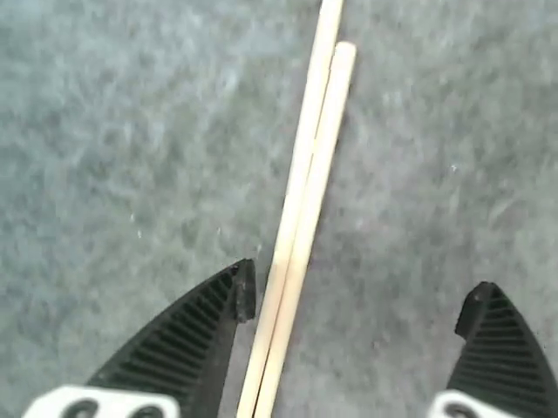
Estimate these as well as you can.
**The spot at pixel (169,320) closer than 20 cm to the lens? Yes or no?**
yes

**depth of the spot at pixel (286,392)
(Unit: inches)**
5.7 in

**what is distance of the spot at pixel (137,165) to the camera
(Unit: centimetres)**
12.2 cm

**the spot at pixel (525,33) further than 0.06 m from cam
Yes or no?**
yes

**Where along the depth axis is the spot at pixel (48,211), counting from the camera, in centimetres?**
12.4 cm

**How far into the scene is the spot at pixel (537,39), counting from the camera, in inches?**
4.7 in

